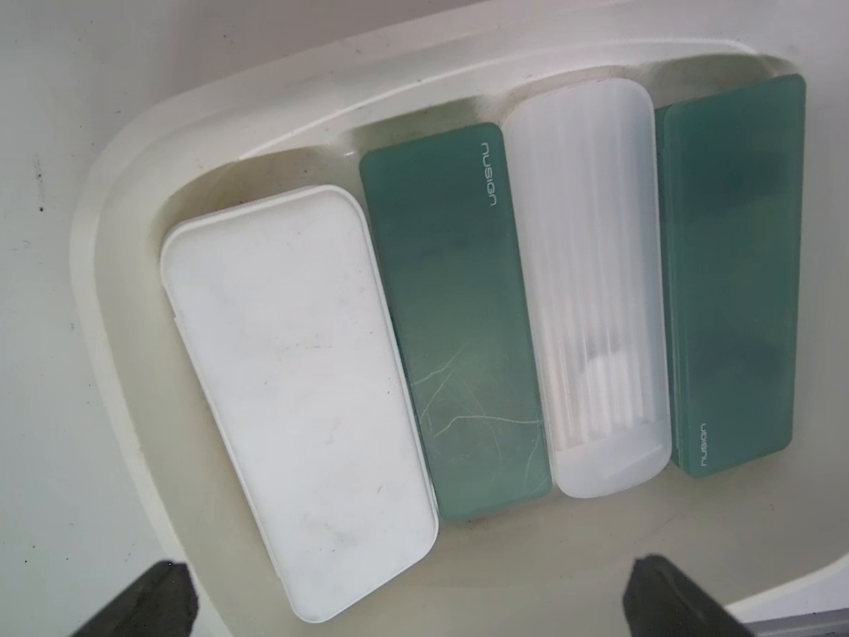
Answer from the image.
Would you say the end effector should go up or down, in its camera view, to point directly at the storage box at column 104, row 312?
=> Up
Do we move right or left to line up with the storage box at column 104, row 312?
=> Left
Report the depth value at the storage box at column 104, row 312. A rough figure will do.
=> 16 cm
